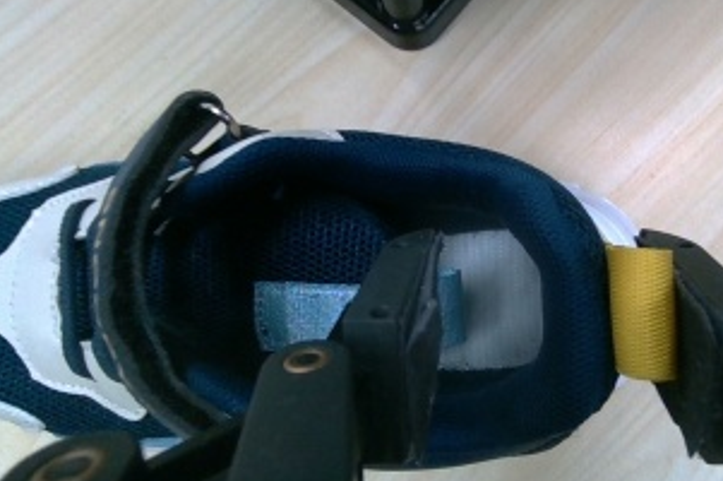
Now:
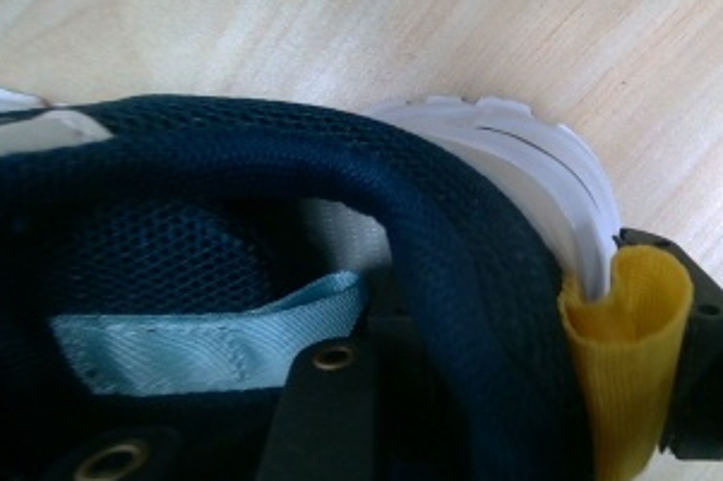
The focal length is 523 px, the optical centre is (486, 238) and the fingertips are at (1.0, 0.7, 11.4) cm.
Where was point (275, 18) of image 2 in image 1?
[400, 126]
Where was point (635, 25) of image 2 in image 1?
[658, 135]
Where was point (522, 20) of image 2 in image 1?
[573, 131]
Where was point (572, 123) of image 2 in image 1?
[613, 201]
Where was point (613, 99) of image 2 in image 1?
[644, 187]
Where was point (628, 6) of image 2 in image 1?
[652, 122]
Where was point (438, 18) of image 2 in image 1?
[513, 128]
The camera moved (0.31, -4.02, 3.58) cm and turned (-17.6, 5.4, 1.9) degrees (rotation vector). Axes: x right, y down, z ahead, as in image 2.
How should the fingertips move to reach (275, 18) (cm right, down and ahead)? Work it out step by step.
Match in image 1: (400, 126)
Lens distortion: small
With the camera's turn undone = (400, 126) rotated by (17.6, -5.4, -1.9) degrees = (326, -61)
Parallax in y = -61 - 18 = -79 px
Pixels from centre = -61 - 238 = -299 px
Depth = (focal length * move down - pixels from centre * move ahead) / parallax = (523 * (-4.02) - (-299) * 3.58) / (-79) = (-2102.46 - (-1070.42)) / (-79) = -1032.04 / (-79) = 13.1 cm
Right of the camera = (x - centre x) * depth / focal length = (275 - 486) * 13.1 / 523 = -5.3 cm
Down from the camera = (y - centre y) * depth / focal length = (18 - 238) * 13.1 / 523 = -5.5 cm
From the fingertips = (right, down, depth) - fingertips = (-5.3, -5.5, 13.1) - (1.0, 0.7, 11.4) = (-6.3, -6.2, 1.7) cm
Between the fingers? no
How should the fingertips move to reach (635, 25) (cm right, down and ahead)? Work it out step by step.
Match in image 1: (658, 135)
Lens distortion: small
With the camera's turn undone = (658, 135) rotated by (17.6, -5.4, -1.9) degrees = (615, -49)
Parallax in y = -49 - 25 = -74 px
Pixels from centre = -49 - 238 = -287 px
Depth = (focal length * move down - pixels from centre * move ahead) / parallax = (523 * (-4.02) - (-287) * 3.58) / (-74) = (-2102.46 - (-1027.46)) / (-74) = -1075 / (-74) = 14.5 cm
Right of the camera = (x - centre x) * depth / focal length = (635 - 486) * 14.5 / 523 = 4.1 cm
Down from the camera = (y - centre y) * depth / focal length = (25 - 238) * 14.5 / 523 = -5.9 cm
From the fingertips = (right, down, depth) - fingertips = (4.1, -5.9, 14.5) - (1.0, 0.7, 11.4) = (3.1, -6.6, 3.1) cm
Between the fingers? no
